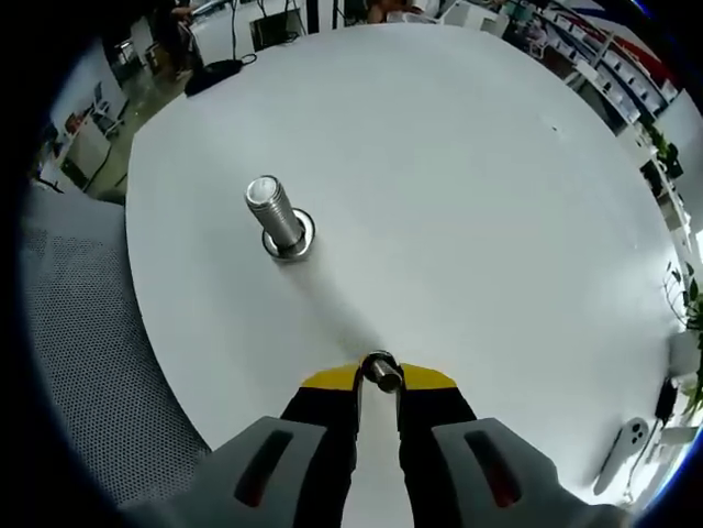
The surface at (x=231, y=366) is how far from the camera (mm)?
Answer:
approximately 131 millimetres
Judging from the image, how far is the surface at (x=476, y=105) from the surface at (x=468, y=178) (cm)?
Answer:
approximately 15.3 centimetres
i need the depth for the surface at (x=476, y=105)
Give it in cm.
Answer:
approximately 23.5 centimetres
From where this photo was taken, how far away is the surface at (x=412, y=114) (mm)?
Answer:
approximately 213 millimetres
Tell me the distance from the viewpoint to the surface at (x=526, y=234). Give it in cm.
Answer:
approximately 17.8 centimetres
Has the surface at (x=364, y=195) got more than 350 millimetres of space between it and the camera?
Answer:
no
